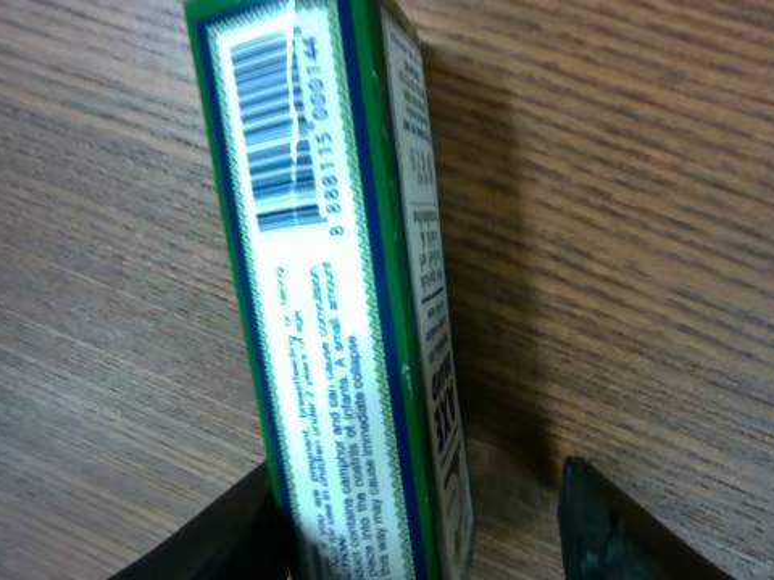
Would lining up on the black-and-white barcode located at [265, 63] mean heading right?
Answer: No.
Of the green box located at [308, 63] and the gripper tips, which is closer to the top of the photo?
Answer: The green box located at [308, 63].
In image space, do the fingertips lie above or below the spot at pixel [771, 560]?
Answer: Above.
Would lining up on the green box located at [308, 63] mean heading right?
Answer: No.
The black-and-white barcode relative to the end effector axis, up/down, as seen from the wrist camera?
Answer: 0.070 m up.
